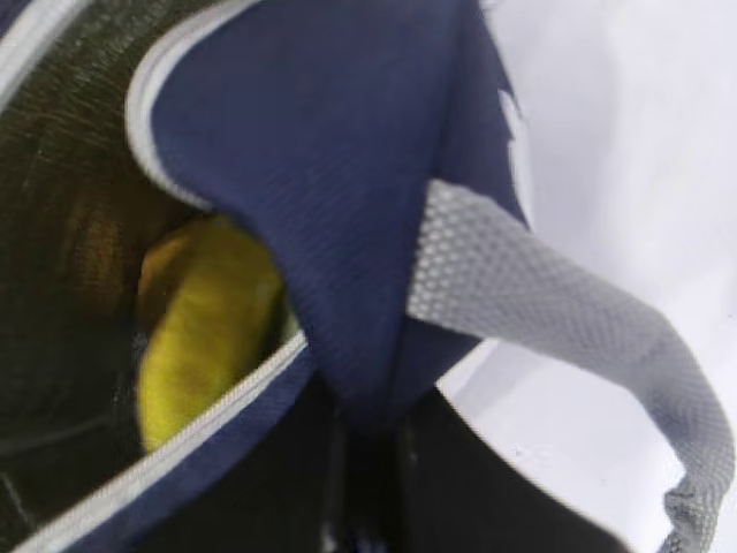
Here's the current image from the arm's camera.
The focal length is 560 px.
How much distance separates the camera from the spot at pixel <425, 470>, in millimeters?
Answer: The camera is 72 millimeters from the spot at pixel <425, 470>.
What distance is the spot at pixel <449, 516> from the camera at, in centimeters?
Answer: 6.1 centimeters or so.
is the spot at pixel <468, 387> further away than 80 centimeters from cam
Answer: no
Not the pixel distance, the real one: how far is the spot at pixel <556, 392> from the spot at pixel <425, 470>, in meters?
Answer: Straight line: 0.282 meters.
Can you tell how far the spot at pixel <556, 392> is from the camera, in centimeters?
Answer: Looks like 33.0 centimeters.
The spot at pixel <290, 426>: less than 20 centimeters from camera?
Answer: yes
